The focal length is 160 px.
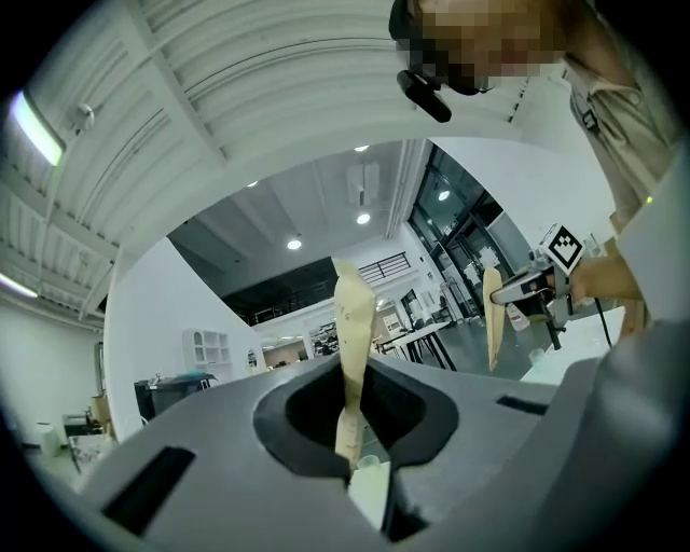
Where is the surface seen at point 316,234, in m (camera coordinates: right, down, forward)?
(-1.515, -1.957, 7.681)

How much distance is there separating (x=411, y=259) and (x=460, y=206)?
357.6 cm

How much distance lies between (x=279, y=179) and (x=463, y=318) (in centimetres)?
792.1

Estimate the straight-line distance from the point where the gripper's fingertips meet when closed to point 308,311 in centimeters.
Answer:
686.4

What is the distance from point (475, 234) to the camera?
3604mm

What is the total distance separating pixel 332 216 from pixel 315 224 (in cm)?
87.1

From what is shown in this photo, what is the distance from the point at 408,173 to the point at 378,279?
4.377m

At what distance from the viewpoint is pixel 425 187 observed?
15.904 ft

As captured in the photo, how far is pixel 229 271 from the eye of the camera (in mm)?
7376

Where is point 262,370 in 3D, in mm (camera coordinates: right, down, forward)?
(-2543, 2868, 4123)

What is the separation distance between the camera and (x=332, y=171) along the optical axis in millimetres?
5001

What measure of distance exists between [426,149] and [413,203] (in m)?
2.227

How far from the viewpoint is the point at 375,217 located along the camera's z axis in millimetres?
7467

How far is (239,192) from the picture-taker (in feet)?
14.805

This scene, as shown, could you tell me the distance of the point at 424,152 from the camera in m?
3.742

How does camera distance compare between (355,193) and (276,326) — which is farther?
(276,326)

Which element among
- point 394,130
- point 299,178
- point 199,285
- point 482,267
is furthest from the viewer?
point 299,178

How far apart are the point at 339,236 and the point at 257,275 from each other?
4.429 meters

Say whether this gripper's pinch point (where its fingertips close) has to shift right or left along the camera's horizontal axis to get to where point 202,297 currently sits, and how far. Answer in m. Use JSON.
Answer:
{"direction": "left", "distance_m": 3.198}

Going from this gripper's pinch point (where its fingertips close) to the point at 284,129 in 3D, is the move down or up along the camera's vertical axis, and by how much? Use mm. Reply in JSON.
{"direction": "up", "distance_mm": 1222}

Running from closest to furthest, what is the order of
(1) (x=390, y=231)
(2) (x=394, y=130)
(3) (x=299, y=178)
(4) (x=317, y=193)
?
(2) (x=394, y=130)
(3) (x=299, y=178)
(4) (x=317, y=193)
(1) (x=390, y=231)

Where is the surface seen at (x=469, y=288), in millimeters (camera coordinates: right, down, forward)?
(3792, 429, 4360)

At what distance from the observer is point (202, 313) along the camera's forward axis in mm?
2669

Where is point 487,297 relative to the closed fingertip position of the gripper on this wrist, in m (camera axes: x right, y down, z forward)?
(0.258, -0.011, 0.141)

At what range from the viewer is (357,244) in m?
7.856

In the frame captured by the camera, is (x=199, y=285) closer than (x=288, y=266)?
Yes

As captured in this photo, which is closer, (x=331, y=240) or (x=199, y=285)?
(x=199, y=285)
